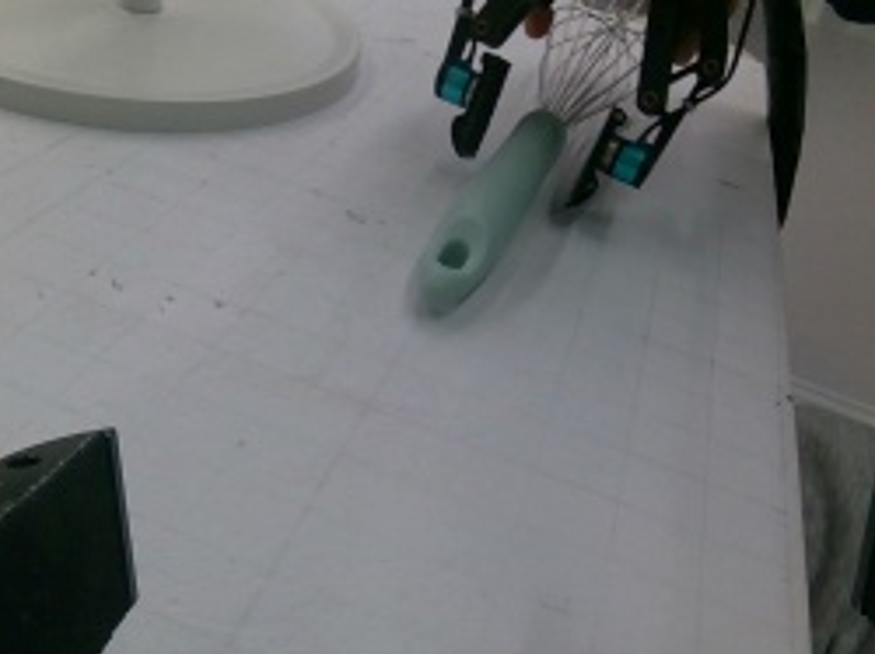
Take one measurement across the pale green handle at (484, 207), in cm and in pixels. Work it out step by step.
Physical size ≈ 2.3 cm
Edge pixels: (459, 192), (516, 227)
Size in the image = √((516 - 459)² + (227 - 192)²) = 67 px
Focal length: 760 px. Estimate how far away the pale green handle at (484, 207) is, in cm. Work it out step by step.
Depth = focal length · physical size / size in the image = 760 · 2.3 / 67 = 26.1 cm
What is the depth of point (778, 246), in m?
0.328
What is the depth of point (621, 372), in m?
0.241
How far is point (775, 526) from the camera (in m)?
0.204
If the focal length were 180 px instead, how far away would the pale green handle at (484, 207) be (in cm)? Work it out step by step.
Depth = focal length · physical size / size in the image = 180 · 2.3 / 67 = 6.2 cm
